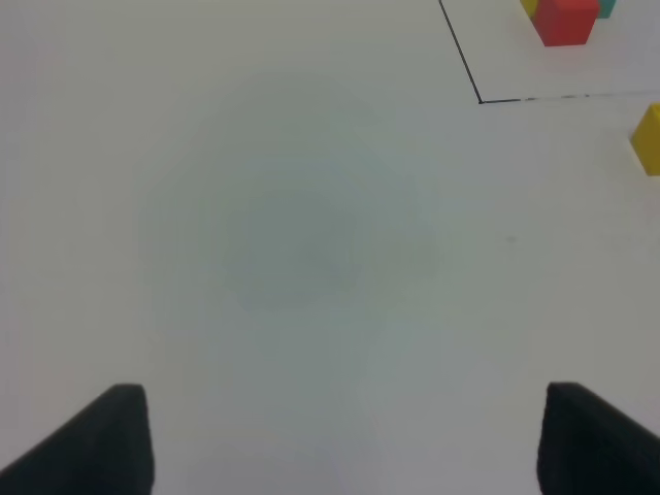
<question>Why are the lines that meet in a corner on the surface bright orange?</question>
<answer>They aren't orange; they're black.</answer>
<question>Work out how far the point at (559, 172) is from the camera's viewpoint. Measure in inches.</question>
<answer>19.2</answer>
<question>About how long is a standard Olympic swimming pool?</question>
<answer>50 metres.</answer>
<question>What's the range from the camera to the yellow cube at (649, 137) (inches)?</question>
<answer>19.3</answer>
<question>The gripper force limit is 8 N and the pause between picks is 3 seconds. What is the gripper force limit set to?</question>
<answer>The gripper force limit is 8 N.</answer>
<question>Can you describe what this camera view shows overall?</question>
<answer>The view is mostly a plain, pale surface with a few colourful blocks at the upper right and right edge. Thin black lines meet at a corner near the blocks. Two dark gripper fingers show at the bottom left and bottom right.</answer>
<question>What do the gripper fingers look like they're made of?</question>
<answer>Probably dark plastic or rubber.</answer>
